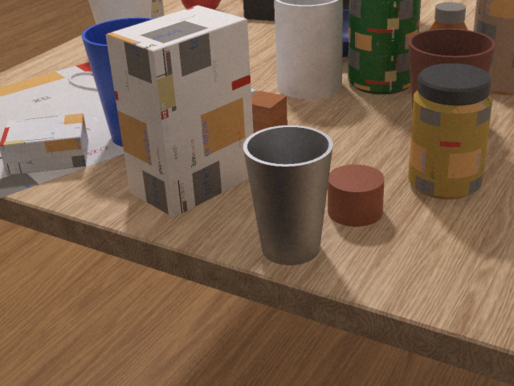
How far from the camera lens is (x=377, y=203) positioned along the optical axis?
62.4 cm

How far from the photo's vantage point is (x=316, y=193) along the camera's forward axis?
552 millimetres

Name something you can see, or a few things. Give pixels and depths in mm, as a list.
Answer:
- mug (308, 47): 830 mm
- cup (289, 190): 542 mm

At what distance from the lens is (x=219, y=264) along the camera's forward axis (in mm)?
594

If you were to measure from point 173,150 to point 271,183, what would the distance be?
11.9cm

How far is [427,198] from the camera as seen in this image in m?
0.66

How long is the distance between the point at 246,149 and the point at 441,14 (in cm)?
30.5

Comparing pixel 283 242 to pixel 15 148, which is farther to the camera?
pixel 15 148

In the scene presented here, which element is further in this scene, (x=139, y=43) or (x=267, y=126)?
(x=267, y=126)

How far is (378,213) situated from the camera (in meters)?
0.63

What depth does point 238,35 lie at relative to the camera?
24.92 inches

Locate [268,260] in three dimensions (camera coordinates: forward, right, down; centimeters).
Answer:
(59.3, 0.9, 5.3)

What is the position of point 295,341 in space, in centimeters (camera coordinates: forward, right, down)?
(141.8, 7.3, 28.2)

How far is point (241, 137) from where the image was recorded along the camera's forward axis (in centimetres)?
67.9

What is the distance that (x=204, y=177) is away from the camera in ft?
2.17

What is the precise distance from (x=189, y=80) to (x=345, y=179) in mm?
155

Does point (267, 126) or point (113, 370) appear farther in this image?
point (113, 370)

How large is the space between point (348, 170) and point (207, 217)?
130 millimetres
